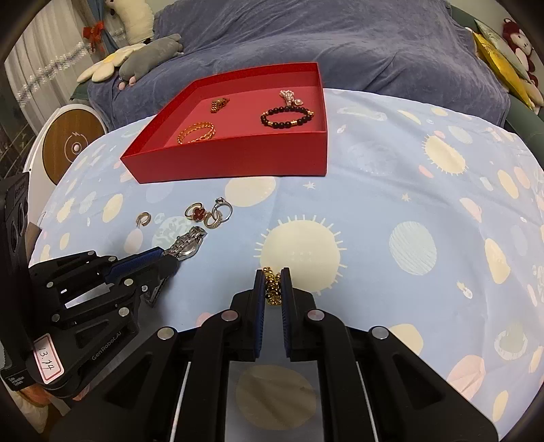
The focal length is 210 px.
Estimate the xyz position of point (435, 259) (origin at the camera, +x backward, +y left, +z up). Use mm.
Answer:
(-130, -133, -32)

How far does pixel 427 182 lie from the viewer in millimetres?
169

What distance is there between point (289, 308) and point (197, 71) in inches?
37.17

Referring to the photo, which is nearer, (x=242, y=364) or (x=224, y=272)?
(x=242, y=364)

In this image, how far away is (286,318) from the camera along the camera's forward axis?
8.2 cm

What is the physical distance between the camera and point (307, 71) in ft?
0.960

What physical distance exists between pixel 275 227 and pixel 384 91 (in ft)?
2.482

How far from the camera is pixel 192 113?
12.96 inches

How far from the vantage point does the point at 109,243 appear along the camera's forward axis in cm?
19.3

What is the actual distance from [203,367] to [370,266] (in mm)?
131

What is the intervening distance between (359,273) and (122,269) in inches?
7.04

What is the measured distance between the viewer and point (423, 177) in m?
0.173

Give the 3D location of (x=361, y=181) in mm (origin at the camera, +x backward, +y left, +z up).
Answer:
(-185, -85, 38)

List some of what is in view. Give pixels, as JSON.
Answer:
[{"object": "gold chain", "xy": [272, 289]}]

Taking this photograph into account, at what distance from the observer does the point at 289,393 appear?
0.100 meters

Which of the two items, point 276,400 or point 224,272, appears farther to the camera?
point 224,272

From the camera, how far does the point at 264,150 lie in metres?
0.176

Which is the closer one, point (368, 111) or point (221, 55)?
point (368, 111)
